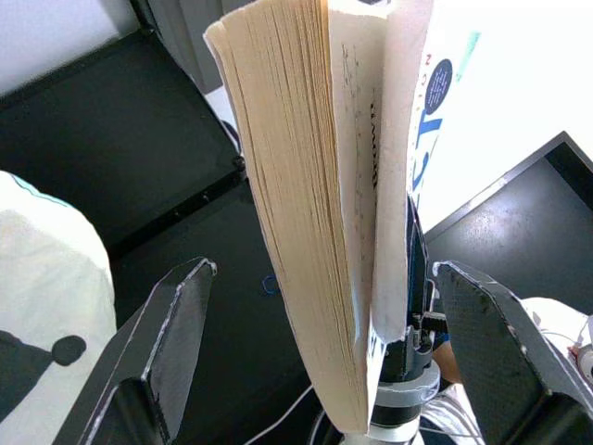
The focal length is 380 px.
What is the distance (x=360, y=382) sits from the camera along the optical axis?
13.7 centimetres

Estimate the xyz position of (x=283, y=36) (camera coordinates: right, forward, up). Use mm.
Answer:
(-4, 84, 41)

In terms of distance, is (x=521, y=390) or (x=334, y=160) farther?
(x=334, y=160)

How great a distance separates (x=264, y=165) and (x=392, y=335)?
2.93 inches

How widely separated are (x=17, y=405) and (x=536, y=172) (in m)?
1.15

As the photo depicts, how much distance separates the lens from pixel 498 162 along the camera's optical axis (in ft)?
3.45

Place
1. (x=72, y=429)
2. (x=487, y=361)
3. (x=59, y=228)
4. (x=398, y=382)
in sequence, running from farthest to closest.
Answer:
1. (x=59, y=228)
2. (x=398, y=382)
3. (x=487, y=361)
4. (x=72, y=429)

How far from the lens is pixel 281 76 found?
8.8 cm

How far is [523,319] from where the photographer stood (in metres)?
0.08

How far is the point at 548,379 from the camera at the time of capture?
2.55 inches

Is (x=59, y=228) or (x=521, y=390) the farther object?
(x=59, y=228)

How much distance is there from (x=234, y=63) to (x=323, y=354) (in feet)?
0.32

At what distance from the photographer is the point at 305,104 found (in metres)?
0.09

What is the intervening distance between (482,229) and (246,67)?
39.71 inches

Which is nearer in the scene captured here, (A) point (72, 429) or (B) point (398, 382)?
(A) point (72, 429)

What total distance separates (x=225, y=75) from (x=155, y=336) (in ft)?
0.20

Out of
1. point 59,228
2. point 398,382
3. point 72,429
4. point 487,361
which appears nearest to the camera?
point 72,429

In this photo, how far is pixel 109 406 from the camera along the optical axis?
0.203ft

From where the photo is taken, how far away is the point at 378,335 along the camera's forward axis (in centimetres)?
13.8

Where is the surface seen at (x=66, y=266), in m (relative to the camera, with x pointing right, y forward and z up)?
(-0.178, 0.288, -0.035)

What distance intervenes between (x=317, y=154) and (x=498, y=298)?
5.3 centimetres

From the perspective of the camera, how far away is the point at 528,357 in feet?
0.23

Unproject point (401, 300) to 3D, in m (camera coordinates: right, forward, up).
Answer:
(0.033, 0.120, -0.026)
